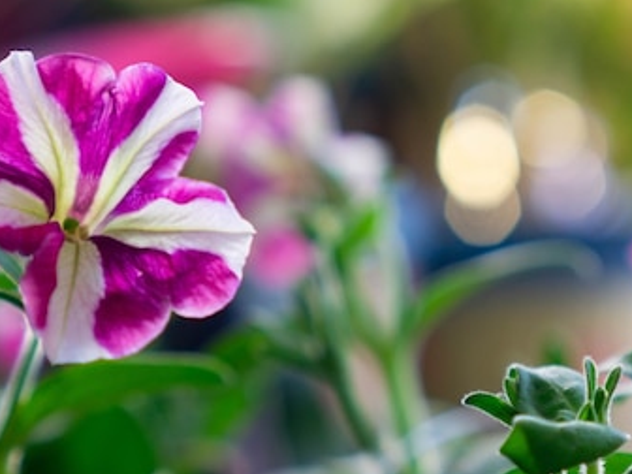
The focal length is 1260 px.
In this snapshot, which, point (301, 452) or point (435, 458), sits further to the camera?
point (301, 452)

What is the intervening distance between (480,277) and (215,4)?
81 centimetres

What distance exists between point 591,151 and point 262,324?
0.97 m

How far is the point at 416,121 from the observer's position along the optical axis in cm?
143

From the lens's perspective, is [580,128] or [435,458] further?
[580,128]

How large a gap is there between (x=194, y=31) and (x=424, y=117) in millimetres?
487

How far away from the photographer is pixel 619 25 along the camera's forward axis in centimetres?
133

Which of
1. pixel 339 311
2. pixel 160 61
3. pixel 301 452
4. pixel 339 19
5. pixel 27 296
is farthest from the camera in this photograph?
pixel 339 19

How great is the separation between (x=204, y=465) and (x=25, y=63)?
0.30 meters

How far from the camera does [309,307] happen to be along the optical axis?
45 centimetres

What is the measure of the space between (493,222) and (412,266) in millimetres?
149

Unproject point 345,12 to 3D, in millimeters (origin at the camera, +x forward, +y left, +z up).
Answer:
(1260, -29, 223)

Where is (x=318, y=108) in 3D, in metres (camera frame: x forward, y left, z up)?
(0.53, 0.00, 0.05)

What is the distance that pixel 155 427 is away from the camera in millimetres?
556

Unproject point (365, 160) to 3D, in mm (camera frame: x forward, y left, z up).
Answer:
(528, -21, 32)

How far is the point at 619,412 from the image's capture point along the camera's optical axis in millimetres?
799

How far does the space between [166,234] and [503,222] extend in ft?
3.19

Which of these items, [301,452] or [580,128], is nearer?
[301,452]

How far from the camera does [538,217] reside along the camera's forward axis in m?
1.23

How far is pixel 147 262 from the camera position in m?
0.30

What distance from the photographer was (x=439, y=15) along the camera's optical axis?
1.40 meters

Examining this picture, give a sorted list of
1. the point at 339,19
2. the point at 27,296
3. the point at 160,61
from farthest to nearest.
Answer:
the point at 339,19 > the point at 160,61 > the point at 27,296

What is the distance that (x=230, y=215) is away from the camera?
11.7 inches
